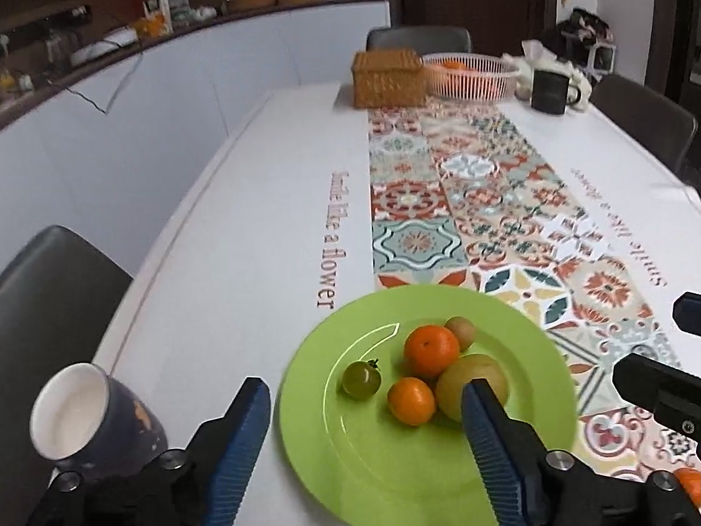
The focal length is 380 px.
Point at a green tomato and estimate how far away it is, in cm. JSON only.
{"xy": [361, 380], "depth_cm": 26.7}
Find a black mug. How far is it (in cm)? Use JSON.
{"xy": [551, 86], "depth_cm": 68.8}
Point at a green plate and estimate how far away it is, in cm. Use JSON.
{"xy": [395, 481], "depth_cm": 23.0}
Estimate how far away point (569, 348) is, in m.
0.300
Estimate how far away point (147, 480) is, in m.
0.072
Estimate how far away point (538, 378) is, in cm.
26.6
